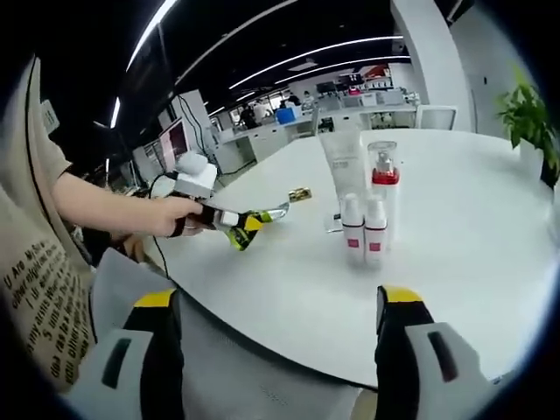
Question: In three-dimensional space, how far apart are the white tube seen at (343, 166) and the red collar seen at (385, 177)? Answer in inches.
Answer: 2.5

Question: In three-dimensional space, how far apart are the sachet seen at (271, 213) and point (301, 367)? Answer in inches.
Answer: 11.8

Question: In three-dimensional space, how far apart are point (169, 197) and point (241, 283)? Answer in inches.
Answer: 7.6

Question: In three-dimensional space, how far apart are point (373, 94) and point (366, 192)? Answer in inches.
Answer: 119.4

Question: In three-dimensional space, how far apart are point (165, 337) and point (201, 327)? Answer in inches.
Answer: 9.7

Question: Tell me if the white tube seen at (343, 166) is farther away than the red collar seen at (385, 177). Write 1 for yes and 0 for no.
Answer: 1

